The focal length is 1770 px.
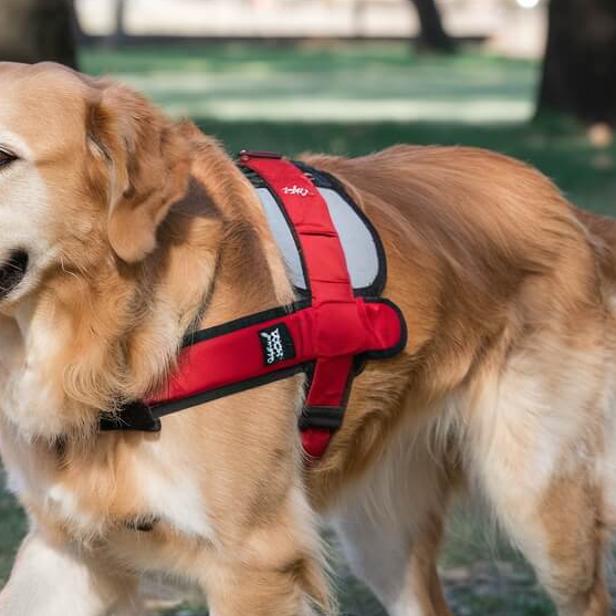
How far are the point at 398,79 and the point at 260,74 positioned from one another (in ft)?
10.2

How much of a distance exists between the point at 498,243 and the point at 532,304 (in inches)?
7.6

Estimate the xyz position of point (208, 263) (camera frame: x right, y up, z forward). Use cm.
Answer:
(-23, 10, 401)

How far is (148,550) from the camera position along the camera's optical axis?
402cm

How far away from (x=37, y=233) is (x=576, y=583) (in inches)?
73.4

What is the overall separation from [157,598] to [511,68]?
37.8 m

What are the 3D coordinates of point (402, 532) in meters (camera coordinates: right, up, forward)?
(0.27, -0.65, 5.12)

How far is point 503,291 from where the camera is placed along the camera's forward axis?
4.77 meters

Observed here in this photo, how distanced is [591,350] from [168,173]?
61.3 inches

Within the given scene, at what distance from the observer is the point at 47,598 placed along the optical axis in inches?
164

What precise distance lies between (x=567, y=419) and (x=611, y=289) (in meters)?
0.51

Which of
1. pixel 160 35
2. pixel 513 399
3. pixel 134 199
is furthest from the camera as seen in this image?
pixel 160 35

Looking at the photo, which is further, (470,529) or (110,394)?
(470,529)

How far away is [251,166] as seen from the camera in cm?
448

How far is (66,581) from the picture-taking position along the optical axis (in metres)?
4.19

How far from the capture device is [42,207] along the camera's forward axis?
12.7 ft

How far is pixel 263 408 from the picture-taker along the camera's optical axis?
4.05m

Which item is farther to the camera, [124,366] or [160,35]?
[160,35]

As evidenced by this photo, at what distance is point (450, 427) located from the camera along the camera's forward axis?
4.85 metres

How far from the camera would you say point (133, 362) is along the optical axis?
3934 mm

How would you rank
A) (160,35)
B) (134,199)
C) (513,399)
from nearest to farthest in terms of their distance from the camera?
1. (134,199)
2. (513,399)
3. (160,35)

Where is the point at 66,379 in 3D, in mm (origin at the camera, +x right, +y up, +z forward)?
(-535, -159, 3902)

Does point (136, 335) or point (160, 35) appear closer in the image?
point (136, 335)
